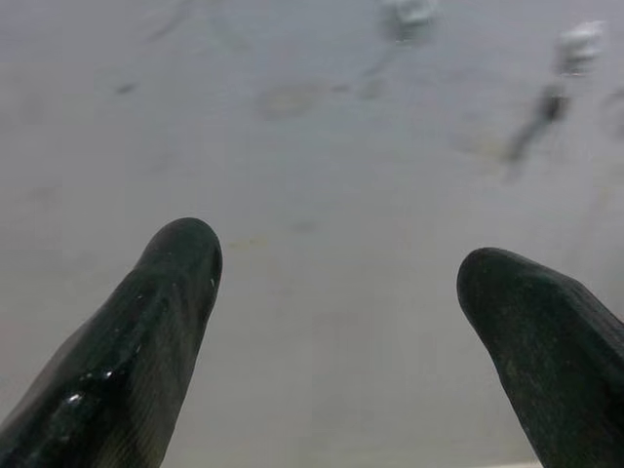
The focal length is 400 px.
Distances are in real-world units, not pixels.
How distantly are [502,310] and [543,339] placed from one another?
0.53 inches

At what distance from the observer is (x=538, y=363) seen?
0.240ft

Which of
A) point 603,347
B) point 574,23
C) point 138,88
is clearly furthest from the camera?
point 574,23

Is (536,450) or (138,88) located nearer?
(536,450)

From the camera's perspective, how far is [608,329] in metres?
0.065

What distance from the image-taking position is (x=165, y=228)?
9.4 centimetres

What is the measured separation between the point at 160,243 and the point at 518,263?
7.7cm

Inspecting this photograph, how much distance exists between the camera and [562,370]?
0.221ft

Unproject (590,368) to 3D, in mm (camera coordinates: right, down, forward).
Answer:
(43, 21, 62)

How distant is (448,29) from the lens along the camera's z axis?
1.534 ft

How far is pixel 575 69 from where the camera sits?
0.522 meters

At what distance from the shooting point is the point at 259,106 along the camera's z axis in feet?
1.530

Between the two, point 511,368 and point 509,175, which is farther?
point 509,175

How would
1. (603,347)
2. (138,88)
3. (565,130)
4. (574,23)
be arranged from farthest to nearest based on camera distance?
1. (565,130)
2. (574,23)
3. (138,88)
4. (603,347)

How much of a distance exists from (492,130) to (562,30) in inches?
5.46

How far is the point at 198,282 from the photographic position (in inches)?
3.32

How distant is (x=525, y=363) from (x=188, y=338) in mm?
67

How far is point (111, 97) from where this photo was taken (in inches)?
17.11

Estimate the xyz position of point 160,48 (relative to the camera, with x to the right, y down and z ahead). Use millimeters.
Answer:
(-166, -197, 422)

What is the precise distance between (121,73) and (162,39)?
0.190 feet

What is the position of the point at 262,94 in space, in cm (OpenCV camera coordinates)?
(-6.2, -16.1, 46.1)

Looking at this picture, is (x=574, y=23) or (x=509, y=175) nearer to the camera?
(x=574, y=23)
